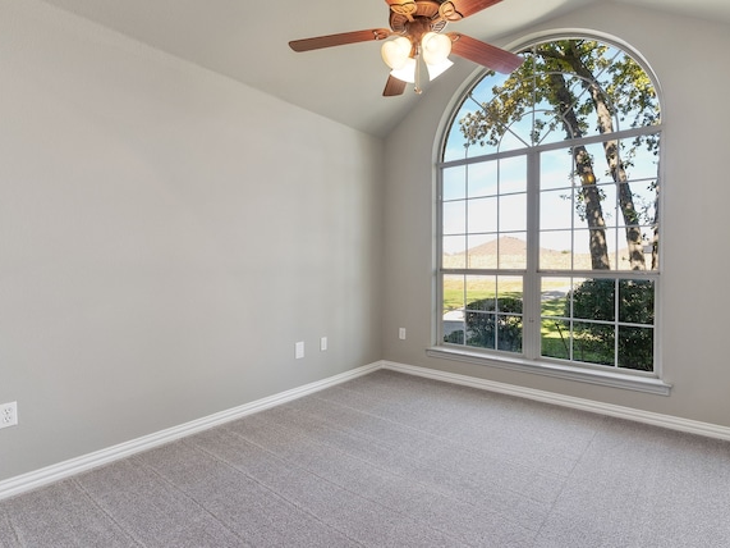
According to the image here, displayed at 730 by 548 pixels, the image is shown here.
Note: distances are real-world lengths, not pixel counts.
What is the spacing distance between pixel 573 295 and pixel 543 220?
65cm

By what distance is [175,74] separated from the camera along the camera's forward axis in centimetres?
262

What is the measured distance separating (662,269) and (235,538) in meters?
3.06

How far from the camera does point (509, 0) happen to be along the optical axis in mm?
2881

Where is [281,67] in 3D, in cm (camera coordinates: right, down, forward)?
(-60, -149, 296)

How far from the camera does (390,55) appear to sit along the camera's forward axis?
1.77 m

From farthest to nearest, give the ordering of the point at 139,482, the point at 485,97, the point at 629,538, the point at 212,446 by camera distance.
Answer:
the point at 485,97 → the point at 212,446 → the point at 139,482 → the point at 629,538

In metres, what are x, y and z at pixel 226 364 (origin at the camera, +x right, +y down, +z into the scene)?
(-0.99, 0.65, 2.95)

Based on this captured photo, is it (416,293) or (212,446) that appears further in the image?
(416,293)

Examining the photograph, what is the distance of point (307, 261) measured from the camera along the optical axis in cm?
352

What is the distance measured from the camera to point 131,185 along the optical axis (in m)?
2.44

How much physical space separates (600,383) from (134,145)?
357 cm

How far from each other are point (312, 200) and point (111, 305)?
1.74 metres

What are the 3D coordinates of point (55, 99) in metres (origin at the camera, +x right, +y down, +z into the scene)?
(-1.62, -0.92, 2.16)

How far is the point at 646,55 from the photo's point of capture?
2857 millimetres

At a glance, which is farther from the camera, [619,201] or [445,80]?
[445,80]

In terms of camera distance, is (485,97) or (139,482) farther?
(485,97)

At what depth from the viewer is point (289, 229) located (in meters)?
3.36

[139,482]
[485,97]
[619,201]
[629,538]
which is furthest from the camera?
[485,97]

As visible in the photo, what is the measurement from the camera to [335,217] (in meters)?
3.76

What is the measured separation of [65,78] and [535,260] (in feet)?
11.2

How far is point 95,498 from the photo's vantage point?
2.00 metres

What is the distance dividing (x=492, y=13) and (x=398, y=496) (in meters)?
3.25
